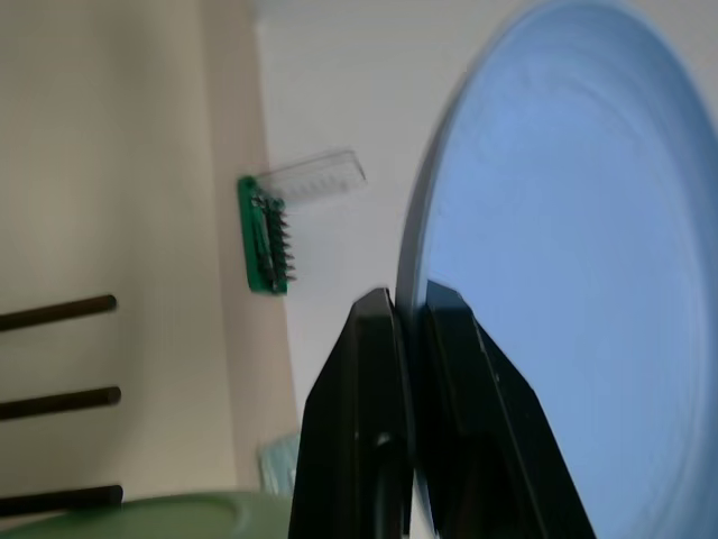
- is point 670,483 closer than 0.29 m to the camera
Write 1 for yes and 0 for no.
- 1
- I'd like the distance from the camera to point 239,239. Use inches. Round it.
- roughly 22 in
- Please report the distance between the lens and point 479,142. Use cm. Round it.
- roughly 12 cm
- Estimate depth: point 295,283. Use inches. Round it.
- roughly 26 in
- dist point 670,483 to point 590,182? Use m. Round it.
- roughly 0.11 m
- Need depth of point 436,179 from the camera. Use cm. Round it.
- roughly 9 cm
